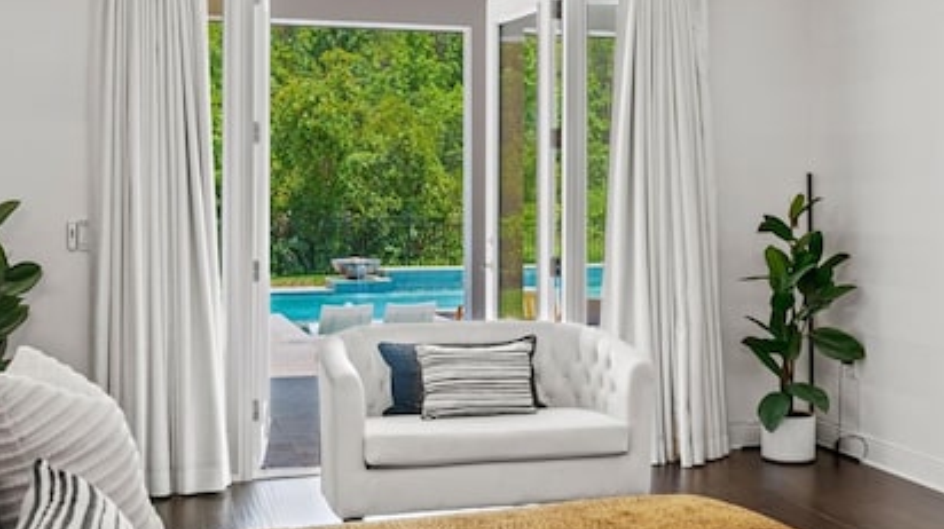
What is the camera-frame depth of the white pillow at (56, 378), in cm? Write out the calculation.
Edges: (6, 369), (121, 409)
Real size parallel to the image plane: about 23.9 cm
Apparent size = sqrt((121 - 6)^2 + (409 - 369)^2) = 122 px
Focal length: about 1130 px
Distance = focal length * real size / apparent size = 1130 * 23.9 / 122 = 221.4 cm
